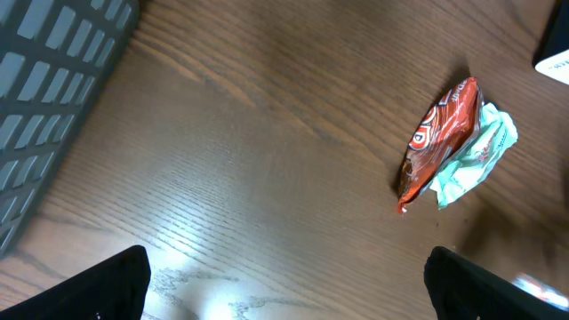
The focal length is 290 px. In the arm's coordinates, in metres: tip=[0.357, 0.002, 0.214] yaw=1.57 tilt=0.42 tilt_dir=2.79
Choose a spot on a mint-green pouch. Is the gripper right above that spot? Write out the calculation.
Mint-green pouch: pixel (463, 172)
Where the gripper would land: (254, 178)
Error right in the picture ~ 0.216 m
Error up in the picture ~ 0.009 m
Picture right, in the arm's axes = (cos(yaw), sin(yaw)) = (cos(1.57), sin(1.57)) = (0.001, 1.000)
Picture up, in the arm's axes = (-sin(yaw), cos(yaw)) = (-1.000, 0.001)
Move = error right * picture right + error up * picture up = 0.216 * (0.001, 1.000) + 0.009 * (-1.000, 0.001) = (-0.009, 0.216) m
Goal = tip + move = (0.357, 0.002) + (-0.009, 0.216) = (0.348, 0.218) m
Length of the move = sqrt((-0.009)**2 + 0.216**2) = 0.216 m
Lined up (within 0.02 m)? 0.216 >= 0.02, so no
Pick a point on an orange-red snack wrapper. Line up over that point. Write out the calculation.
Orange-red snack wrapper: pixel (447, 130)
Where the gripper would land: (254, 178)
Error right in the picture ~ 0.206 m
Error up in the picture ~ 0.053 m
Picture right, in the arm's axes = (cos(yaw), sin(yaw)) = (cos(1.57), sin(1.57)) = (0.001, 1.000)
Picture up, in the arm's axes = (-sin(yaw), cos(yaw)) = (-1.000, 0.001)
Move = error right * picture right + error up * picture up = 0.206 * (0.001, 1.000) + 0.053 * (-1.000, 0.001) = (-0.053, 0.206) m
Goal = tip + move = (0.357, 0.002) + (-0.053, 0.206) = (0.304, 0.208) m
Length of the move = sqrt((-0.053)**2 + 0.206**2) = 0.213 m
Lined up before the move (within 0.02 m)? 0.213 >= 0.02, so no
